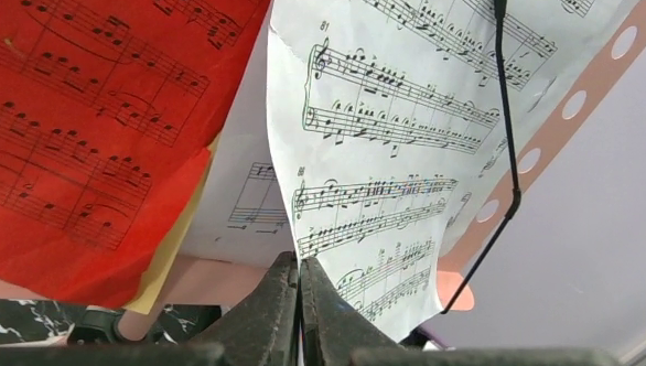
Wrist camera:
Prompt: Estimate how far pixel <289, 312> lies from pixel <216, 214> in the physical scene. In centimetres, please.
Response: Around 11.7 centimetres.

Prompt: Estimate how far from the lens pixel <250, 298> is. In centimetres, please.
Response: Around 10.4 centimetres.

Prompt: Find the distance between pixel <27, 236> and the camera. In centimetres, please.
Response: Around 15.5 centimetres.

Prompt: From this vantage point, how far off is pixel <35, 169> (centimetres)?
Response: Around 15.4 centimetres.

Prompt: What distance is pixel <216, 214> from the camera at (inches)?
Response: Around 8.1 inches.

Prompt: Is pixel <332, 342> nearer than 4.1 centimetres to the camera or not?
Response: No.

